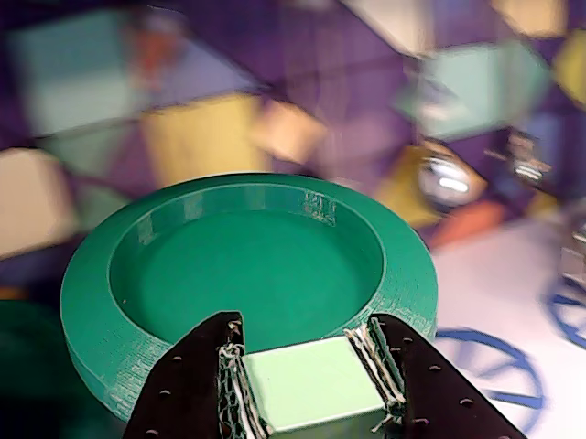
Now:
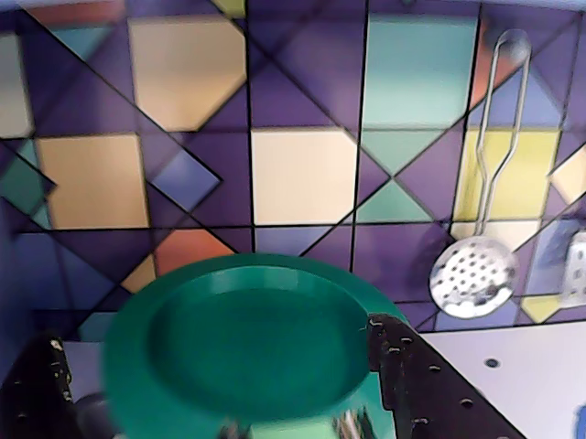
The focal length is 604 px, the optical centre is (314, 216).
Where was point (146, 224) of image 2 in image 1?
out of view
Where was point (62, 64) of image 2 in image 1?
out of view
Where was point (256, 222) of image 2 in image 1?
out of view
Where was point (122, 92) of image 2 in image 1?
out of view
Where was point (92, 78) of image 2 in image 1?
out of view
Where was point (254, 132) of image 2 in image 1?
out of view
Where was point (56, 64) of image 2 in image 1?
out of view
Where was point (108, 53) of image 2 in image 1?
out of view
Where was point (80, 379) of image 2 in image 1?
out of view
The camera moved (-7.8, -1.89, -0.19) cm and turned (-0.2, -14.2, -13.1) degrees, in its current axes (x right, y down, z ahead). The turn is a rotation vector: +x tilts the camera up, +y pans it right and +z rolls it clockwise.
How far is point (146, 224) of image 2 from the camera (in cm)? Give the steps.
In image 1: out of view, so can't triangulate
Depth by eye ~ 37.0 cm
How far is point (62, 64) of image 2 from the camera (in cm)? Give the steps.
In image 1: out of view, so can't triangulate
Depth by eye ~ 32.0 cm
